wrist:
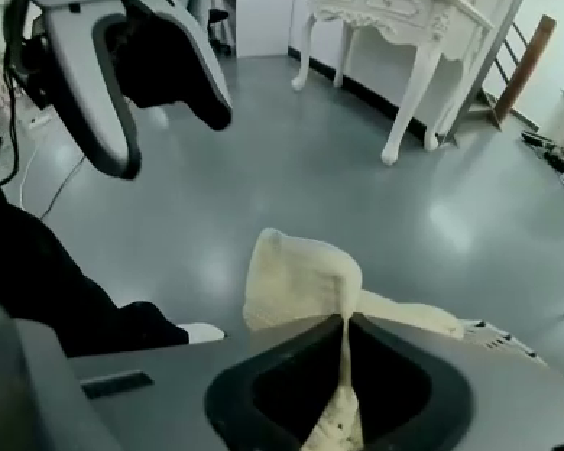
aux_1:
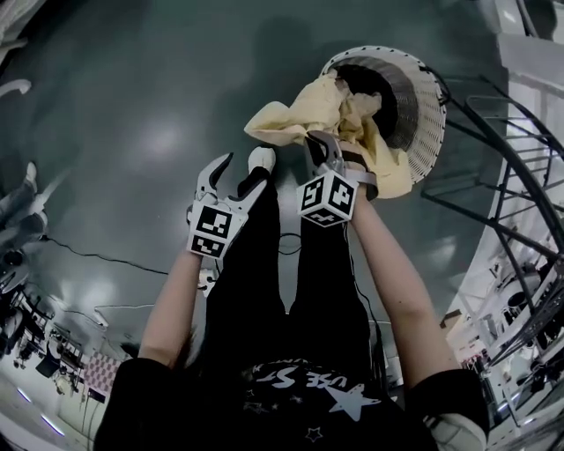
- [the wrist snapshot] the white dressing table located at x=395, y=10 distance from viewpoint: 53.1 cm
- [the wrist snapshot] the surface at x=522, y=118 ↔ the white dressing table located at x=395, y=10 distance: 316.0 cm
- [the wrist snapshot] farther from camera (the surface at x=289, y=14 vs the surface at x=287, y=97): The surface at x=289, y=14
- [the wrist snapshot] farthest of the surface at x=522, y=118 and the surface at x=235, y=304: The surface at x=522, y=118
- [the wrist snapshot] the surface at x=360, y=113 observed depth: 122.9 cm
